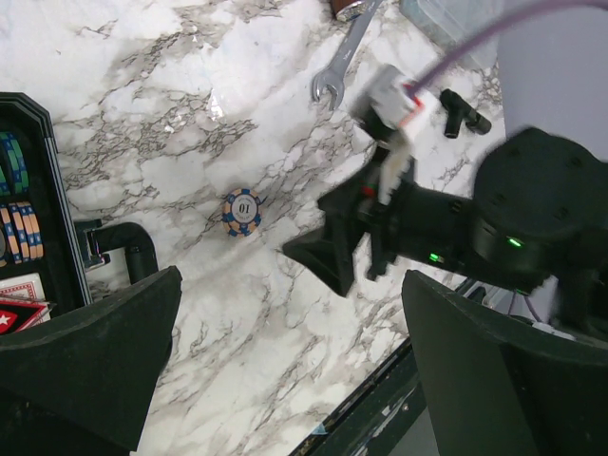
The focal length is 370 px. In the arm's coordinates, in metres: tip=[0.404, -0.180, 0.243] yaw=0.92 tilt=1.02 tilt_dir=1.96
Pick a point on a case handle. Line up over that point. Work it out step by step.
Case handle: at (124, 242)
Where the gripper would land: (144, 246)
Offset right in the picture ≈ -0.017 m
Offset up in the picture ≈ 0.004 m
Picture right, in the arm's axes = (cos(yaw), sin(yaw)) = (cos(0.92), sin(0.92)) = (0.606, 0.796)
Picture up, in the arm's axes = (-sin(yaw), cos(yaw)) = (-0.796, 0.606)
Move = offset right × picture right + offset up × picture up = -0.017 × (0.606, 0.796) + 0.004 × (-0.796, 0.606) = (-0.013, -0.011) m
Goal = tip + move = (0.404, -0.180) + (-0.013, -0.011) = (0.391, -0.191) m
Distance to move = √((-0.013)² + (-0.011)²) = 0.017 m
Lined up already (within 0.02 m)? 0.017 < 0.02, so yes
